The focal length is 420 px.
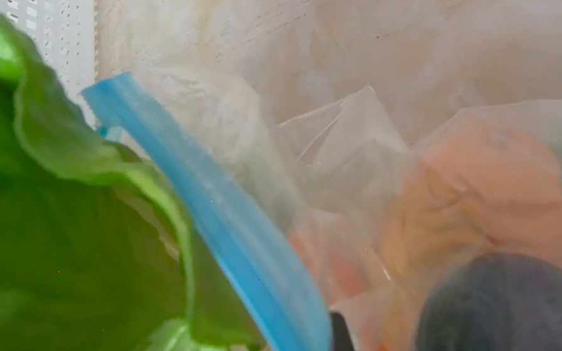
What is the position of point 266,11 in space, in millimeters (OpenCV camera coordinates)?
(-9, -94, 246)

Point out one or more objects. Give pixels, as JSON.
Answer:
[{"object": "blue zipper", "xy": [230, 228]}]

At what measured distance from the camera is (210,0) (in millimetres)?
282

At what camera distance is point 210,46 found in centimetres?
28.0

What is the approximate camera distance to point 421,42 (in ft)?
0.591

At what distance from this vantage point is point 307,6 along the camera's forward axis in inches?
8.86

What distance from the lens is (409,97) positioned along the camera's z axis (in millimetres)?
185

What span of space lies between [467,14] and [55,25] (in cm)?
31.6

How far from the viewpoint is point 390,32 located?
0.627 feet

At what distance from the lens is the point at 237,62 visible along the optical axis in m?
0.262

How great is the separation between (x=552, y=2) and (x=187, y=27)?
234mm

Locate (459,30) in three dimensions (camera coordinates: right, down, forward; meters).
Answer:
(0.077, -0.059, 0.169)

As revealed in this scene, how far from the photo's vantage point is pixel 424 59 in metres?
0.180
